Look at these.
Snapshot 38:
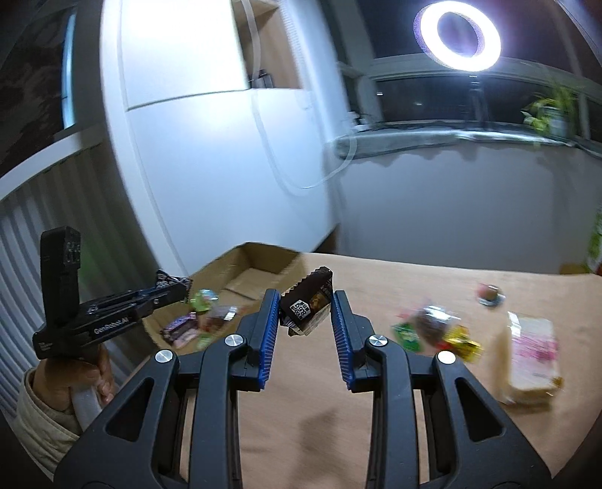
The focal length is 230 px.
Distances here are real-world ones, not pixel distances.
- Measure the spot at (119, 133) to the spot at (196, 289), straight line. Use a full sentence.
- From the spot at (119, 133) to the spot at (196, 289) it is 31.0 cm.
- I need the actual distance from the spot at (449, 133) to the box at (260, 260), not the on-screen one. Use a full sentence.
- The straight-line distance between the spot at (449, 133) and the box at (260, 260) is 63.8 cm.
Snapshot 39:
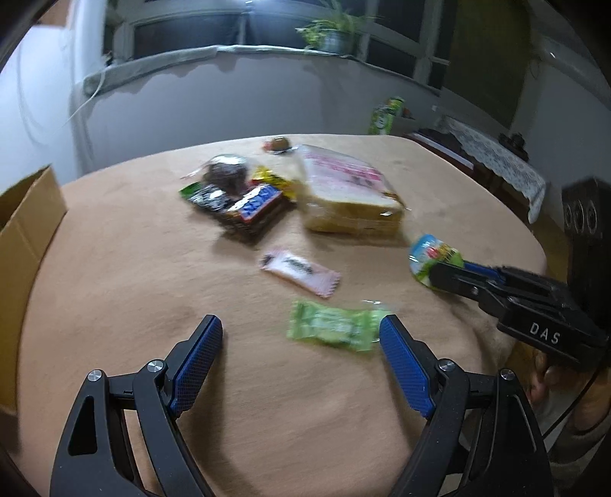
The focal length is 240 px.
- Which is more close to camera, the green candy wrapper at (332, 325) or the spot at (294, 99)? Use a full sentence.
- Of the green candy wrapper at (332, 325) and the spot at (294, 99), the shallower in depth is the green candy wrapper at (332, 325).
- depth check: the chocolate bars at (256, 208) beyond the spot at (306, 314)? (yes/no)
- yes
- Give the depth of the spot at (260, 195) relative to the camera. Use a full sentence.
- The camera is separated from the spot at (260, 195) by 18.3 cm.
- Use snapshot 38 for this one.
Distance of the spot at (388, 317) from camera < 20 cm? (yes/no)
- no
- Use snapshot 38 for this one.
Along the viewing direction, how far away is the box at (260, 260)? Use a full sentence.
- As far as I can tell, the box at (260, 260) is 45.8 cm from the camera.
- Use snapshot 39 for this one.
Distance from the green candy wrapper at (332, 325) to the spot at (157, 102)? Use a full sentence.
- The straight-line distance between the spot at (157, 102) and the green candy wrapper at (332, 325) is 74.6 cm.
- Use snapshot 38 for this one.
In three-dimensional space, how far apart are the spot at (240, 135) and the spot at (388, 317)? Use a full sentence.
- The distance from the spot at (240, 135) to the spot at (388, 317) is 46.9 cm.
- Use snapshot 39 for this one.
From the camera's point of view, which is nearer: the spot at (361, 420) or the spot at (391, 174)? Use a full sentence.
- Of the spot at (361, 420) and the spot at (391, 174), the lower depth value goes to the spot at (361, 420).
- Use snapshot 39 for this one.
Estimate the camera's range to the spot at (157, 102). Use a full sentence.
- The distance between the lens and the spot at (157, 102) is 48.5 cm.
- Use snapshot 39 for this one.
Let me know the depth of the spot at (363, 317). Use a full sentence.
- The z-distance from the camera to the spot at (363, 317) is 13.2 cm.
